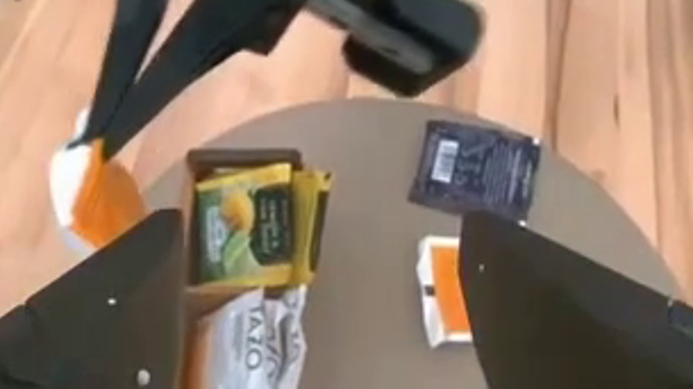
the spot at pixel (316, 374) minus the spot at pixel (625, 296) depth:
36 cm.
the spot at pixel (426, 269) minus the spot at pixel (346, 44) depth:
19 cm.
the spot at pixel (266, 189) minus the spot at pixel (466, 287) depth:
30 cm.
the spot at pixel (42, 333) distance from viewpoint:
7 cm.
spatial distance the spot at pixel (346, 44) to the spot at pixel (316, 374):
23 cm.
real distance the spot at pixel (266, 189) to the spot at pixel (466, 287):
31 cm.
